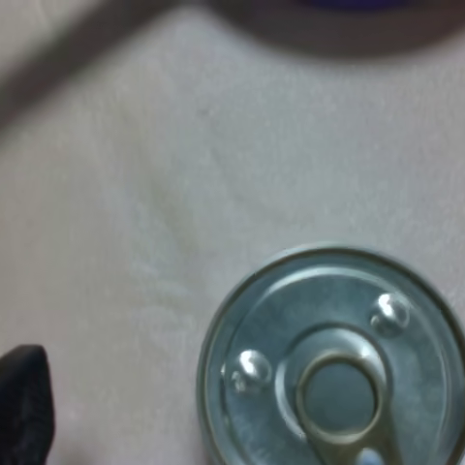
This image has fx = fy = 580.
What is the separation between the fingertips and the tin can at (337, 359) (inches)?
Straight-line range from the fingertips to the tin can at (337, 359): 0.9 in.
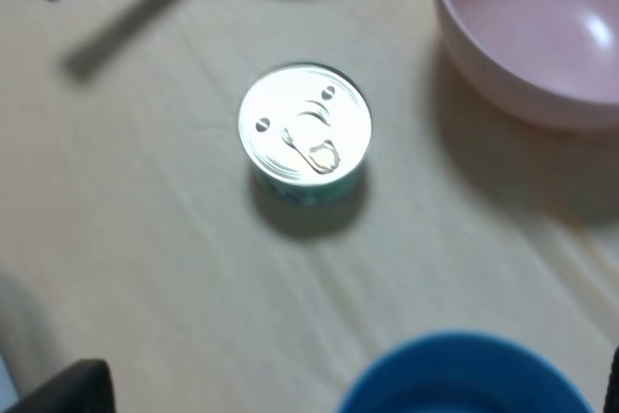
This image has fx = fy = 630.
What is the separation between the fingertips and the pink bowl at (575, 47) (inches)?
Straight-line range from the fingertips to the pink bowl at (575, 47): 12.2 in.
